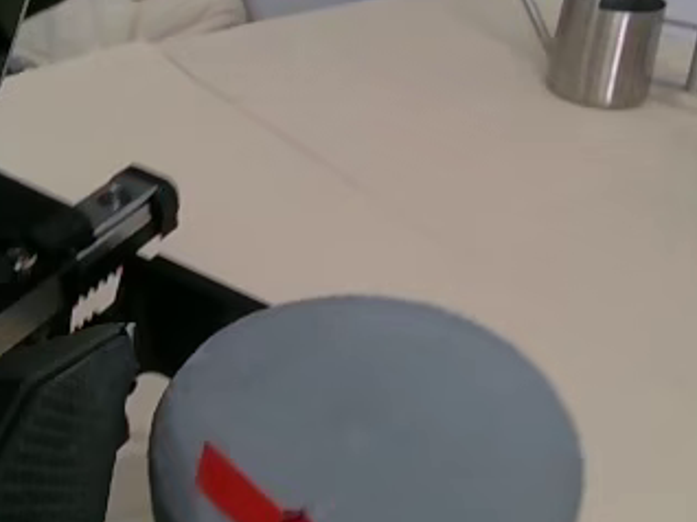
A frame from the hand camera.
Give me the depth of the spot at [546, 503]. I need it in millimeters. Approx. 101 mm.
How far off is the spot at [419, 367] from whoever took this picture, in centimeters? Approx. 11.6 cm.
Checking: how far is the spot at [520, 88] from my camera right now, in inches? Approx. 24.6 in.
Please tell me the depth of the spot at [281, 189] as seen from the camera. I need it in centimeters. Approx. 48.6 cm.
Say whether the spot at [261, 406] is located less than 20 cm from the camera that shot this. Yes.
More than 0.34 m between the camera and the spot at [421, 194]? Yes.
